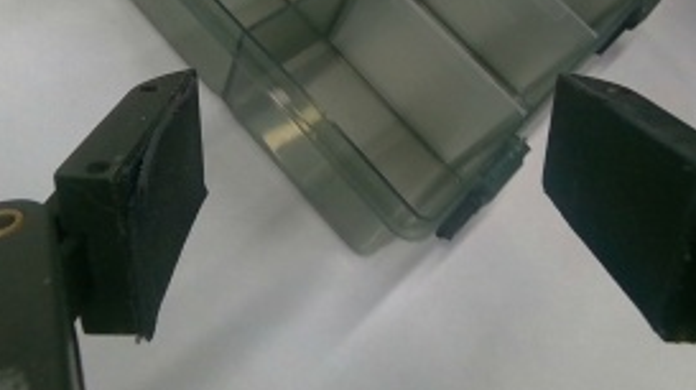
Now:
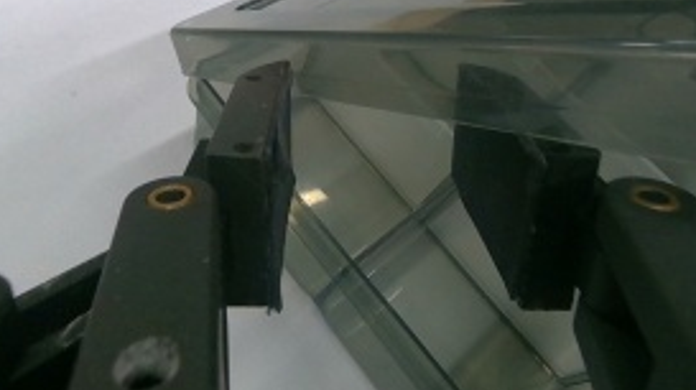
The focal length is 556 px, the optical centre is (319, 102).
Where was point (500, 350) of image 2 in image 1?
[391, 144]
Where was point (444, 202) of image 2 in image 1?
[345, 20]
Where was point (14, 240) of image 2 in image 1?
out of view
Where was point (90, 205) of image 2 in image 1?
out of view
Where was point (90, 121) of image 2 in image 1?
out of view
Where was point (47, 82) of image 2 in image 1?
out of view
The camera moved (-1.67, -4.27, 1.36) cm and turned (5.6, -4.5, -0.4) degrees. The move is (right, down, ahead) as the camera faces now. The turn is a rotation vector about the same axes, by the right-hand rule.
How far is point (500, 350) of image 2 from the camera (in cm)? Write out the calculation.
In image 1: (391, 144)
Lens distortion: small
Without the rotation = (391, 144) rotated by (-5.6, 4.5, 0.4) degrees = (437, 201)
Shift in y = 201 − 350 = -149 px
Pixels from centre = 201 − 102 = 99 px
Depth = (focal length × move down − pixels from centre × move ahead) ÷ shift = (556 × (-4.27) − 99 × 1.36) ÷ (-149) = (-2374.12 − 134.64) ÷ (-149) = -2508.76 ÷ (-149) = 16.8 cm
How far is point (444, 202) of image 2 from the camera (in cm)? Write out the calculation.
In image 1: (345, 20)
Lens distortion: small
Without the rotation = (345, 20) rotated by (-5.6, 4.5, 0.4) degrees = (389, 75)
Shift in y = 75 − 202 = -127 px
Pixels from centre = 75 − 102 = -27 px
Depth = (focal length × move down − pixels from centre × move ahead) ÷ shift = (556 × (-4.27) − (-27) × 1.36) ÷ (-127) = (-2374.12 − (-36.72)) ÷ (-127) = -2337.4 ÷ (-127) = 18.4 cm
